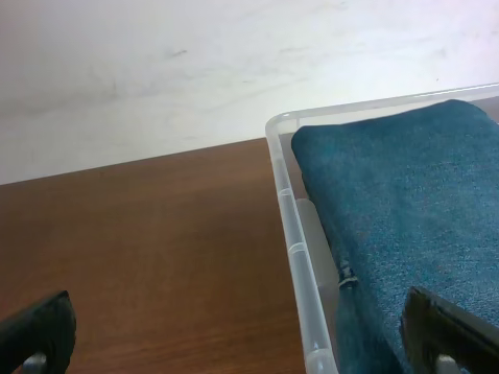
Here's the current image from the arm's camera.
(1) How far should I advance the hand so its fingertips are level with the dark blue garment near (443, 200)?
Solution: About 10.9 cm, forward only.
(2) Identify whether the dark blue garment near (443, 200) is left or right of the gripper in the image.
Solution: I'm going with right.
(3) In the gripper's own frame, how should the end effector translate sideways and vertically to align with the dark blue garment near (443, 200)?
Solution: Move the gripper 12.3 cm right and 2.5 cm down.
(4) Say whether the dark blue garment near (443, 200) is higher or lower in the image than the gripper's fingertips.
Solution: In the image, the dark blue garment near (443, 200) appears higher than the gripper's fingertips.
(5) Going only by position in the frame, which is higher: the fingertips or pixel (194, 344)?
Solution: The fingertips are higher in the frame.
